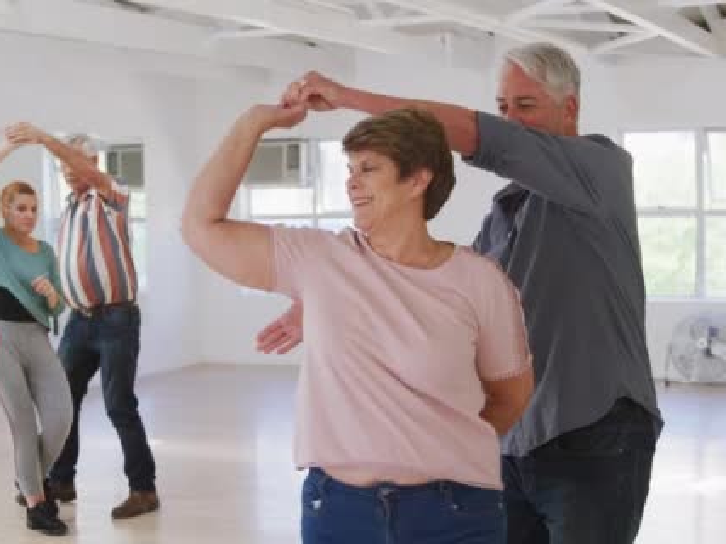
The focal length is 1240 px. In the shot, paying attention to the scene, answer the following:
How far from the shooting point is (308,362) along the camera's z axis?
6.20ft

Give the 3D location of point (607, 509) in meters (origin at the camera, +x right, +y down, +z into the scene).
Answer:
(0.45, 0.44, 2.32)

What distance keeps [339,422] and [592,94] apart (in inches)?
343

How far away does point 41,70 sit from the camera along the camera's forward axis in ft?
30.1

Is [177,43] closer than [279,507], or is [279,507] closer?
[279,507]

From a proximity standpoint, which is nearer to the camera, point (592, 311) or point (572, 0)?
point (592, 311)

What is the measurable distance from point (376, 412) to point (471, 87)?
8.78m

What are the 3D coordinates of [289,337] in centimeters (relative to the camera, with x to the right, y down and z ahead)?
(-13, 12, 219)

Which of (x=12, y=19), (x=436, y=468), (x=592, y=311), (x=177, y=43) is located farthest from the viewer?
(x=177, y=43)

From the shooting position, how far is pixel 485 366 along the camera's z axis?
193cm

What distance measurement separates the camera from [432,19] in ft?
27.1

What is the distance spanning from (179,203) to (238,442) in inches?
162

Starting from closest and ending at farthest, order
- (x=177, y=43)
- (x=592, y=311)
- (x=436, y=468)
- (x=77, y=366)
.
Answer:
(x=436, y=468) < (x=592, y=311) < (x=77, y=366) < (x=177, y=43)

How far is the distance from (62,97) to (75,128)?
28cm

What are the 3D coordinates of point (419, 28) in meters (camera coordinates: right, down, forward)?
(0.45, -1.94, 9.91)

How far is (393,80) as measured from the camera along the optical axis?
35.1 ft

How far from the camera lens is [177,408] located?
28.7ft

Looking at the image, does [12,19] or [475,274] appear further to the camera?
[12,19]

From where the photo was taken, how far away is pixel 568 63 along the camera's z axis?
233 centimetres

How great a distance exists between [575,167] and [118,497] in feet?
13.8

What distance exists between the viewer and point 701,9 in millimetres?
9174

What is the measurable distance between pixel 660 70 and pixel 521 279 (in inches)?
317

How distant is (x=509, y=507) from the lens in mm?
2457
